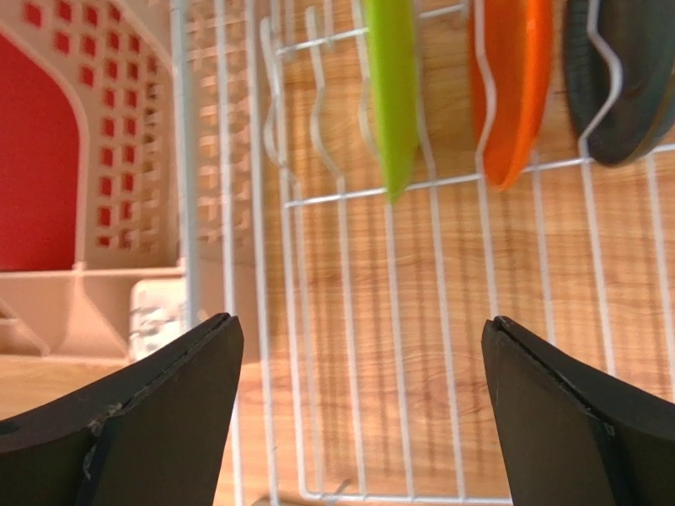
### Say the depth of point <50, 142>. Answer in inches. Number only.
14.7

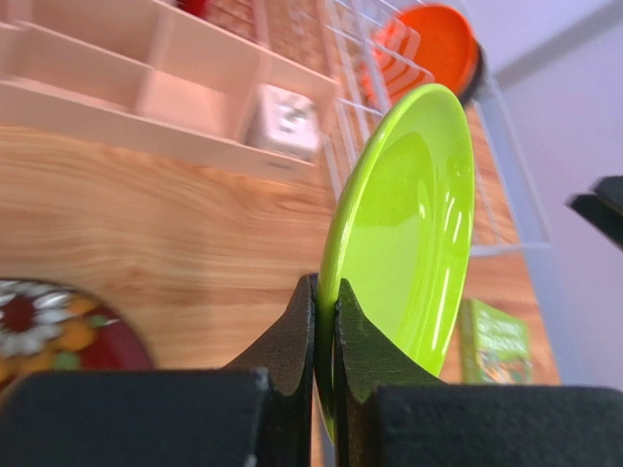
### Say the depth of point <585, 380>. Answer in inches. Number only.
28.9

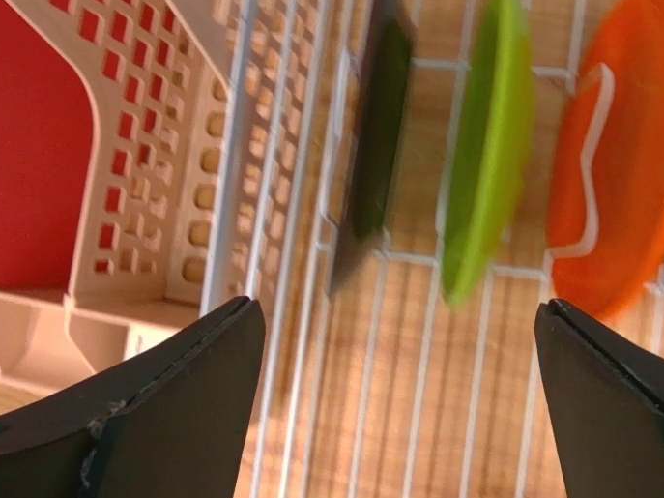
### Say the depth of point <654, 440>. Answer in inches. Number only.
2.9

